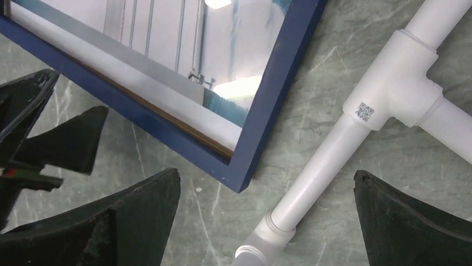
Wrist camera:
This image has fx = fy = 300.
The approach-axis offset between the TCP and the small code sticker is 0.069 m.
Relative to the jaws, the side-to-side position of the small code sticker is 0.067 m right.
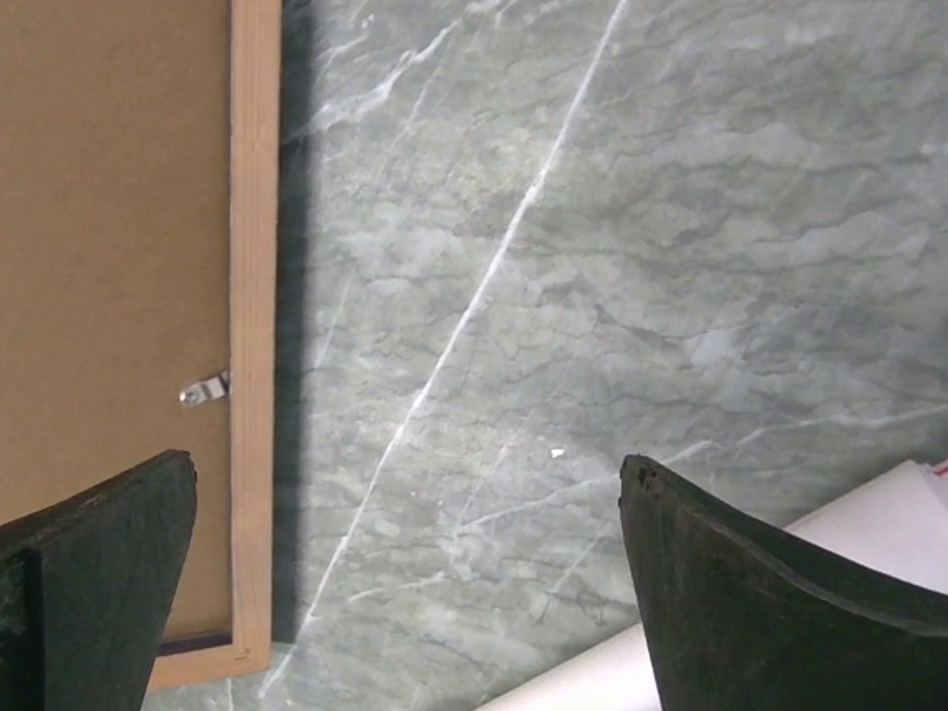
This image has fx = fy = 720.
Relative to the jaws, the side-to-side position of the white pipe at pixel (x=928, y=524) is 0.125 m right.
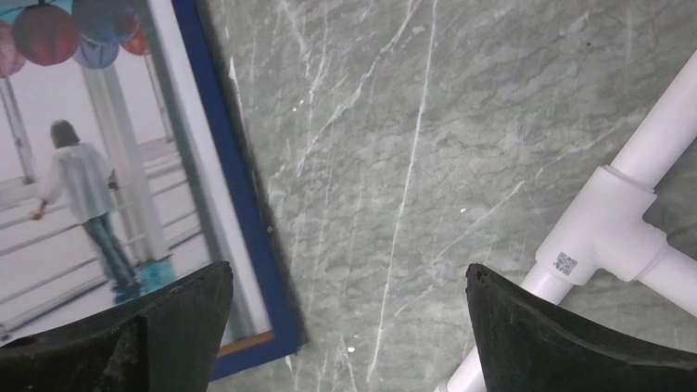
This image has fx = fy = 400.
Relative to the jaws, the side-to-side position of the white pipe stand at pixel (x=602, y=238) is 0.140 m right.
